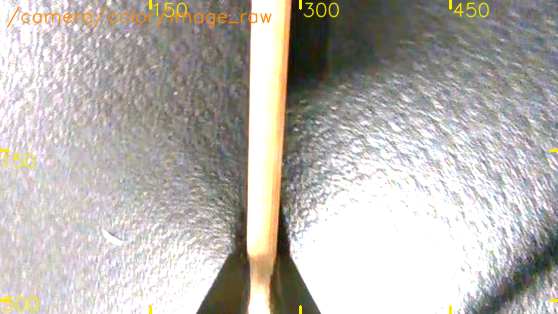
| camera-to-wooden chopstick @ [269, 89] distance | 7 cm |
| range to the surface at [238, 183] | 9 cm |
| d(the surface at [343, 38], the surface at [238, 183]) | 4 cm |
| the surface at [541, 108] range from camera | 8 cm |
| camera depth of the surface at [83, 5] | 7 cm |
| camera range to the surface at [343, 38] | 8 cm |
